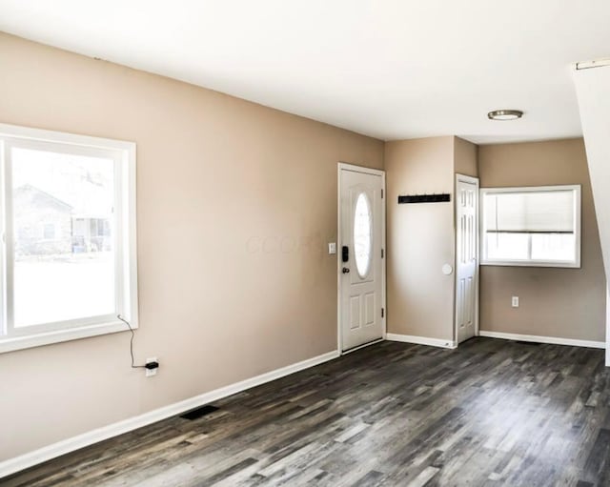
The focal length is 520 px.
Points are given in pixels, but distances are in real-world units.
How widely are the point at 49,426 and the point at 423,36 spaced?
10.4 ft

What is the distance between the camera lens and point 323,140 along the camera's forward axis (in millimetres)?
5441

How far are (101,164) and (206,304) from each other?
134 cm

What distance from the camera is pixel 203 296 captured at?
412 cm

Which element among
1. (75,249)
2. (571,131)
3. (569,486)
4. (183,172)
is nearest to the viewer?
(569,486)

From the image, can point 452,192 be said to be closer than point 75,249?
No

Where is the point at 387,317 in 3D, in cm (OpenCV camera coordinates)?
(104, 94, 661)

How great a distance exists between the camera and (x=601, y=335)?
20.0ft

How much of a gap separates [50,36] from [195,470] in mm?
2617

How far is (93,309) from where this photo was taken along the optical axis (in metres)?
3.43

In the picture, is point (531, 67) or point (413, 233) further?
point (413, 233)

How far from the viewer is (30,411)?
3070 millimetres

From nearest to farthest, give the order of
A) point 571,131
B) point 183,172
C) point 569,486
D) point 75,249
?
point 569,486 < point 75,249 < point 183,172 < point 571,131

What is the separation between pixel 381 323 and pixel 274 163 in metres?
2.73

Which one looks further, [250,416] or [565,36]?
[250,416]

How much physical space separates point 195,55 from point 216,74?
16.1 inches

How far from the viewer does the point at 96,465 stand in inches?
120

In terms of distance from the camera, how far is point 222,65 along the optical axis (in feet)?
11.6

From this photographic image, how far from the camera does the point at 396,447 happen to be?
3334 millimetres

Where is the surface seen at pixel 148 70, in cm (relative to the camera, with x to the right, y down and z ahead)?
(-108, -120, 363)

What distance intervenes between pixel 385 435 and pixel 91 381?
1958 mm

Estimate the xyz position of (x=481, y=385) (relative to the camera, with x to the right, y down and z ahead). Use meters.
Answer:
(1.57, 1.26, 4.66)

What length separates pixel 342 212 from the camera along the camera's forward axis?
5.73 meters
